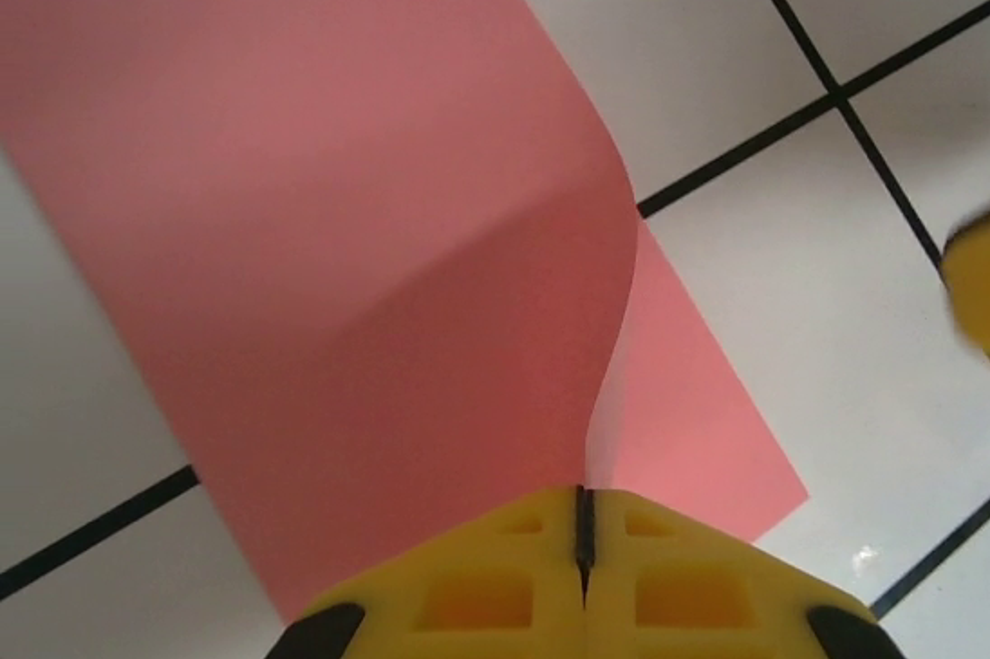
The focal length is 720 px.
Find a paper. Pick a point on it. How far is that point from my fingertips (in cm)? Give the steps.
Where the fingertips would meet: at (585, 526), depth ≈ 9.4 cm
Paper: at (327, 176), depth ≈ 14.1 cm
Ahead = object depth − fingertip depth = 14.1 − 9.4 = 4.7 cm
Right of the fingertips ≈ -5.0 cm
Down from the fingertips ≈ -5.2 cm
Straight-line distance = √(ahead² + right² + down²) = √(4.7² + (-5.0)² + (-5.2)²) = 8.6 cm
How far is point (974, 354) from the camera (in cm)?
17.1
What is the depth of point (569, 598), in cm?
6.5
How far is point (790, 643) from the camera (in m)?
0.058
